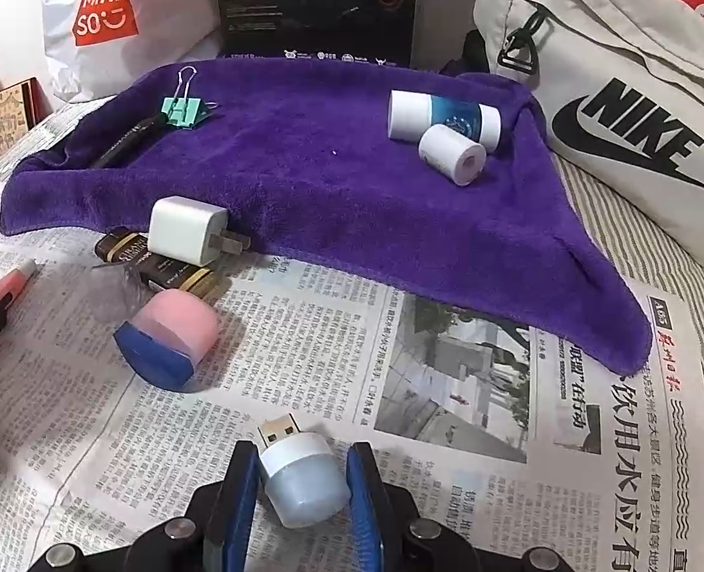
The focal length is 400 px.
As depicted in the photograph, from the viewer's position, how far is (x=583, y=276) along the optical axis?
0.15m

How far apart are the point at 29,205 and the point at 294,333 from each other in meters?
0.21

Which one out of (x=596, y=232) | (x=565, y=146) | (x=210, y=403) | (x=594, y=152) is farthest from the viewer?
(x=565, y=146)

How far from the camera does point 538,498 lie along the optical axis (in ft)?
0.38

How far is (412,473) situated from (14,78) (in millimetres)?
966

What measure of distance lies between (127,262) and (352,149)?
15.9 cm

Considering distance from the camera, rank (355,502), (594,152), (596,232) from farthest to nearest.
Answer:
(594,152), (596,232), (355,502)

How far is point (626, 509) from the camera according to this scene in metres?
0.11

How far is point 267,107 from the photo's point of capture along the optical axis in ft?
1.00

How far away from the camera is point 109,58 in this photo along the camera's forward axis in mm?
328

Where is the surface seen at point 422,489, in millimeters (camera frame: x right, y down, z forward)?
(25, 67, 119)

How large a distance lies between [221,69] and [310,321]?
28.7 centimetres

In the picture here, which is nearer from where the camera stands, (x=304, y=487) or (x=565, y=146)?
(x=304, y=487)

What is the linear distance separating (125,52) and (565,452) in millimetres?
496

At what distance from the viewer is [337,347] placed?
15.7cm

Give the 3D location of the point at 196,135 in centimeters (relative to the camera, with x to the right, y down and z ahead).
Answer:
(-11.4, -12.0, 27.3)

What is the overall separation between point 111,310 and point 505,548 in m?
0.19

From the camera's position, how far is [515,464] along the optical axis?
126 mm

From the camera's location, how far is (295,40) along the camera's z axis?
0.37m

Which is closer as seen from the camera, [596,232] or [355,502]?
[355,502]

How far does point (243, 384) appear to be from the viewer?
0.14 m

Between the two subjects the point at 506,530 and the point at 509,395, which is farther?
the point at 509,395

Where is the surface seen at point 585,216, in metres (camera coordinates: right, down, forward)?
(0.165, -0.055, 0.242)
